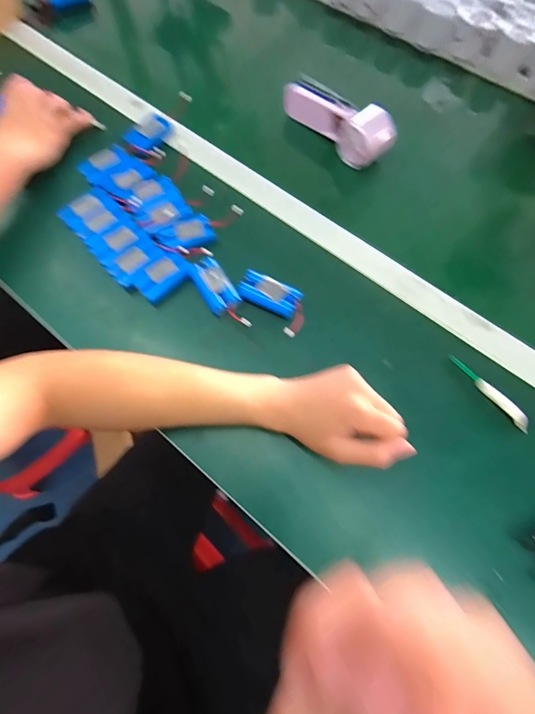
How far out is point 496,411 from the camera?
0.363 metres

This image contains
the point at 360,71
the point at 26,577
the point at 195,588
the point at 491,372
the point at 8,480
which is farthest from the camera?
the point at 8,480

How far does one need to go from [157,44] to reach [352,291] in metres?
1.195

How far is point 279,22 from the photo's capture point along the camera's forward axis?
69.1cm

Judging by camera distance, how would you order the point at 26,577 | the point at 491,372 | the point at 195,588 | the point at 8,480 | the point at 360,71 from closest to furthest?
the point at 26,577 → the point at 491,372 → the point at 195,588 → the point at 360,71 → the point at 8,480

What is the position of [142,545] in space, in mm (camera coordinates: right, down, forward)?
(-168, 253, 445)

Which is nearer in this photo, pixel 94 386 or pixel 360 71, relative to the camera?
pixel 94 386

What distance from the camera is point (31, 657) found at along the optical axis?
0.709 ft

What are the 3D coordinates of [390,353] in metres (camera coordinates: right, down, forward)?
(0.152, -0.004, 0.410)

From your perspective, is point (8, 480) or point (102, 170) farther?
point (8, 480)

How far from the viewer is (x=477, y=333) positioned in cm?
38.6

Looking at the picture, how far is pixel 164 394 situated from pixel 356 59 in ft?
2.420

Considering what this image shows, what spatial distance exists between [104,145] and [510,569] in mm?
685

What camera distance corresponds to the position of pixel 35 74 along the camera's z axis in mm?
539

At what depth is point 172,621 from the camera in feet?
1.331

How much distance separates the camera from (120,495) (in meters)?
0.469

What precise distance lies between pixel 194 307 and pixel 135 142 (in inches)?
10.31

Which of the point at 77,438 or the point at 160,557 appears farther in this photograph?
the point at 77,438

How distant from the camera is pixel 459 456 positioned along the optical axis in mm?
360

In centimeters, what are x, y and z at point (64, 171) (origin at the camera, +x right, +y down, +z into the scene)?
(-27.4, -25.1, 44.8)

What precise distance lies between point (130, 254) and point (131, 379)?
0.570 ft

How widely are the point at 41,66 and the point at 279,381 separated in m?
0.674

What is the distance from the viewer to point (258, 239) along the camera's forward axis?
0.418 meters
